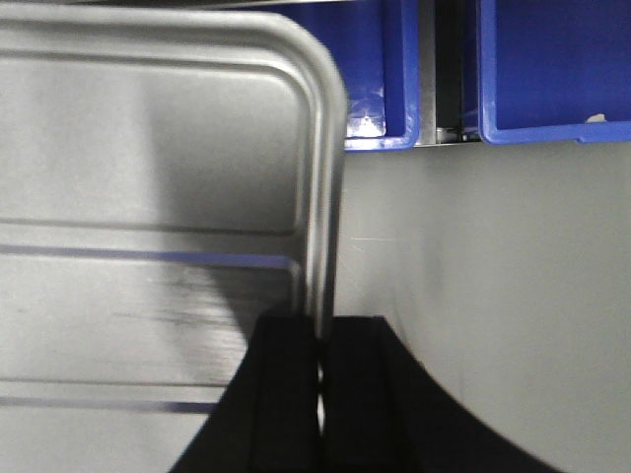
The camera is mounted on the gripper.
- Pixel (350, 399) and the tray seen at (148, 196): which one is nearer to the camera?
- pixel (350, 399)
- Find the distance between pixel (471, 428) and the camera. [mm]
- 73 mm
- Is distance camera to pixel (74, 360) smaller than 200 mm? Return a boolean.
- true
